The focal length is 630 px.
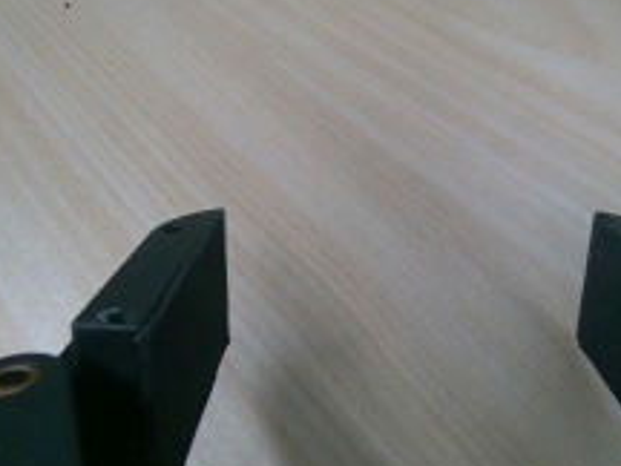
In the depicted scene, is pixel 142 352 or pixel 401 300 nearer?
pixel 142 352

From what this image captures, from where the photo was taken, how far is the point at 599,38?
138 millimetres

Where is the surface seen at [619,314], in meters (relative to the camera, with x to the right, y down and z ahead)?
(0.040, 0.011, 0.080)

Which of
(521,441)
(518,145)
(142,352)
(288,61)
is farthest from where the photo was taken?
(288,61)

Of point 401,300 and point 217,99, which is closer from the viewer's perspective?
point 401,300

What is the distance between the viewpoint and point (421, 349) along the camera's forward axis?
11.4cm

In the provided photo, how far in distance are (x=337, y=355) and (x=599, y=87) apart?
0.081m

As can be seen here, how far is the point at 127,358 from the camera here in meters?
0.066

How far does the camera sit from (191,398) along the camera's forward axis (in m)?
0.081

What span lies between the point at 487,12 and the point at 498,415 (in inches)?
3.69

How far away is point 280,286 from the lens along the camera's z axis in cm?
12.4

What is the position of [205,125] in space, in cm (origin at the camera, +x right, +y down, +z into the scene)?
(-2.4, -2.5, 14.5)

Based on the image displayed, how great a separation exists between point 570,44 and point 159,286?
112 mm

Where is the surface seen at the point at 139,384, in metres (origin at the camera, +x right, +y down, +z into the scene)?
(-0.018, 0.016, 0.067)

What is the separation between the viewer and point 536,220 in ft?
0.399

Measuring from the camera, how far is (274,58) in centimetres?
15.1

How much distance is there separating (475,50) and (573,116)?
0.091ft

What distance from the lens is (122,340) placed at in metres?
0.066

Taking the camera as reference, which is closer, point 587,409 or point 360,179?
point 587,409

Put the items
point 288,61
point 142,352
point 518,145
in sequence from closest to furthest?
point 142,352
point 518,145
point 288,61

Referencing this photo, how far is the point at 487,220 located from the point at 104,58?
0.339ft

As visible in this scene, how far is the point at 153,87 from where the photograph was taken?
0.501 feet

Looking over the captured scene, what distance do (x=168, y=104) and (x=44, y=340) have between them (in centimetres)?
6.0
